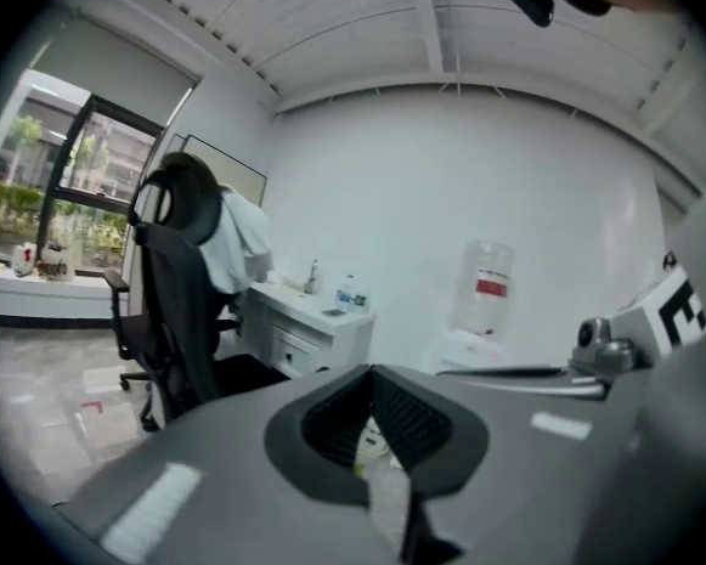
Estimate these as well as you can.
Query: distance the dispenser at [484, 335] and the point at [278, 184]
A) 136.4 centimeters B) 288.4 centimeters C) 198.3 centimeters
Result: C
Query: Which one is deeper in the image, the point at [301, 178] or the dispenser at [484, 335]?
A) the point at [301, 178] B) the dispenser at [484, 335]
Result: A
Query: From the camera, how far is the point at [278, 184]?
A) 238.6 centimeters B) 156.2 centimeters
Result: B
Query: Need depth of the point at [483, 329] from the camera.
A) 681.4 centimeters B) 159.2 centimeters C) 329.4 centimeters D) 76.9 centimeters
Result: D
